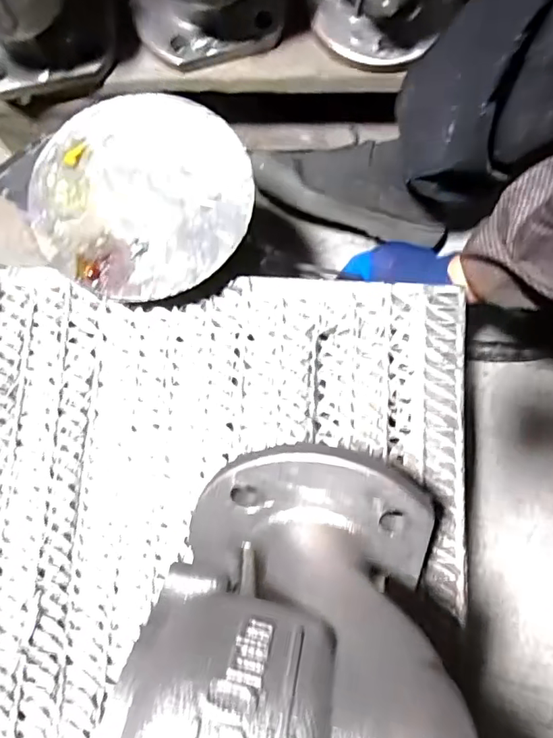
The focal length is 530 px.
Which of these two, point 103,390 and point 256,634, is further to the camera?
point 103,390

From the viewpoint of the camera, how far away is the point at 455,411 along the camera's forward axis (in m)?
0.407

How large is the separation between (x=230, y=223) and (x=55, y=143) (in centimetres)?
15.1

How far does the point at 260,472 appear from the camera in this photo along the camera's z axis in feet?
1.002

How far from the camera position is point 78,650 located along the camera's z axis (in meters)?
0.386

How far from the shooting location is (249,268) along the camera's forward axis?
0.544m

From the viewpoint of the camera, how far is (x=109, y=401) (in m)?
0.418

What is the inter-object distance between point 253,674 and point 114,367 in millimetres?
279

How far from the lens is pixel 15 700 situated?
37.9 cm

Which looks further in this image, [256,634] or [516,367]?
[516,367]

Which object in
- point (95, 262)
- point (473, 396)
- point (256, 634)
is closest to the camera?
point (256, 634)

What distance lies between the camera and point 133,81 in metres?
0.538

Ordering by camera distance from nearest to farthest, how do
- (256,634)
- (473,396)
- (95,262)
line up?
(256,634), (95,262), (473,396)

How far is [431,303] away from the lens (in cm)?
41.8

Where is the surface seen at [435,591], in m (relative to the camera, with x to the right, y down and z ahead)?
(0.116, 0.162, 0.386)

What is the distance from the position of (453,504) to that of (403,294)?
165 mm

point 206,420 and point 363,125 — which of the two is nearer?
point 206,420

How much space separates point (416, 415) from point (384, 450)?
0.038 meters

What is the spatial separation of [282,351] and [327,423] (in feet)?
0.220

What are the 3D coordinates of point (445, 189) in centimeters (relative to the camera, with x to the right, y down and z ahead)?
(16.5, -17.4, 51.7)

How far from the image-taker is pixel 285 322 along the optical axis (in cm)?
42.5

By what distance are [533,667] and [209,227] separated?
0.555 metres

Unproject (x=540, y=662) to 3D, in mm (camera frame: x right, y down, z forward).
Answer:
(280, 311, 563)
